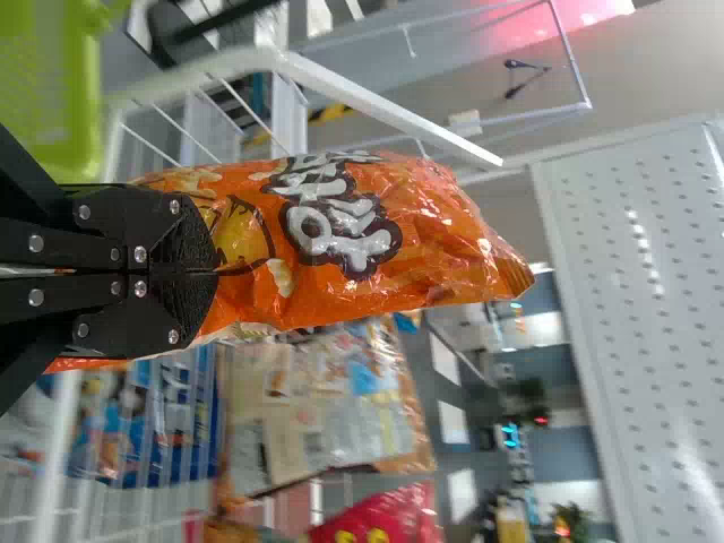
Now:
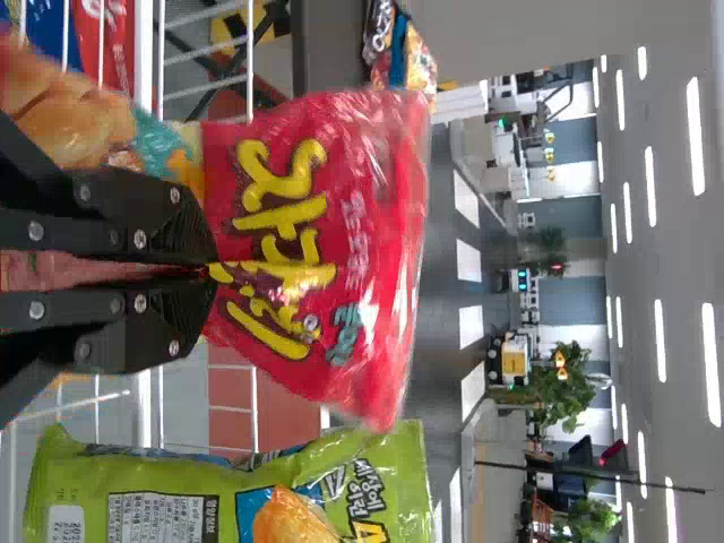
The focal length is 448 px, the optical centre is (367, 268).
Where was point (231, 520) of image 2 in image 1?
out of view
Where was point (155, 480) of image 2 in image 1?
out of view
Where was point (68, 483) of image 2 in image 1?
out of view
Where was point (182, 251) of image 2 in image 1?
on the gripper
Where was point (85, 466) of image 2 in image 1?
out of view
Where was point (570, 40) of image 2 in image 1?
[521, 250]
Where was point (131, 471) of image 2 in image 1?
out of view
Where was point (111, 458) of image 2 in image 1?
out of view
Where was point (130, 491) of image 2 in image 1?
out of view
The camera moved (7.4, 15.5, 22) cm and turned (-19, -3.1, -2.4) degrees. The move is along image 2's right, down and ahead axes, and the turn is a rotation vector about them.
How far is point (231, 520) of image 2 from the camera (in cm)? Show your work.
In image 1: out of view, so can't triangulate
Depth ≈ 21.7 cm
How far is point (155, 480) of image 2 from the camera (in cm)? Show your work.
In image 1: out of view, so can't triangulate
Depth ≈ 23.2 cm
